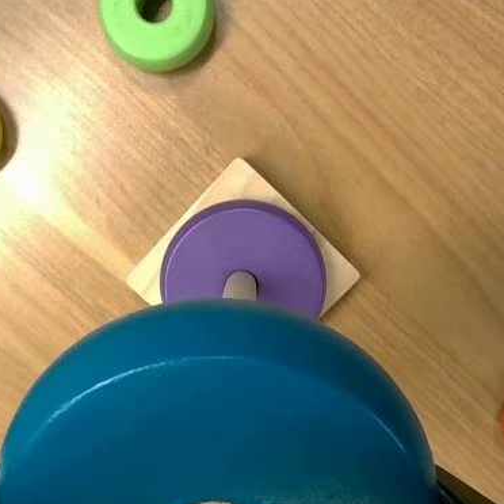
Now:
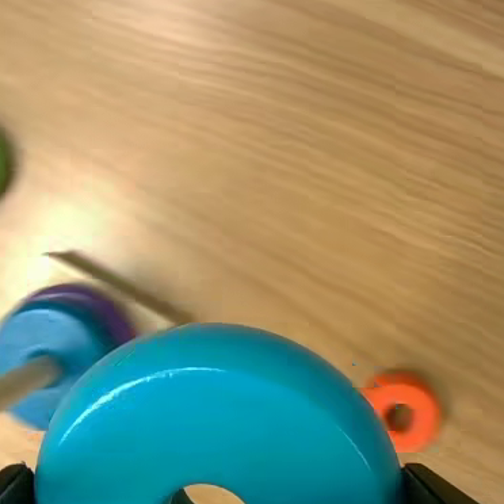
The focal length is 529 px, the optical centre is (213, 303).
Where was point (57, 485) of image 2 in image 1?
on the gripper
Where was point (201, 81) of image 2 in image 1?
[477, 12]
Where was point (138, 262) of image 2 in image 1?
[328, 195]
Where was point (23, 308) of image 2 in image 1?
[232, 221]
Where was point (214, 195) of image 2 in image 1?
[441, 149]
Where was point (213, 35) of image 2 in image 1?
out of view
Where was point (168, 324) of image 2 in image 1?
[355, 277]
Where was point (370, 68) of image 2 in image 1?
out of view
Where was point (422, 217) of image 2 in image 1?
out of view
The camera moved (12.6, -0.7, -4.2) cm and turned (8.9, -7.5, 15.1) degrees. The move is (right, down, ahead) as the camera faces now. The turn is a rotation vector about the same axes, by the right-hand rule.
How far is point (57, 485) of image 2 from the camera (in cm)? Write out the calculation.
Match in image 1: it moves with the camera, so can't triangulate
Depth by eye ≈ 8.7 cm
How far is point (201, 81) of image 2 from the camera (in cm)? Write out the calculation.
Match in image 1: (477, 12)
Lens distortion: too large to triangulate
Depth by eye ≈ 28.8 cm
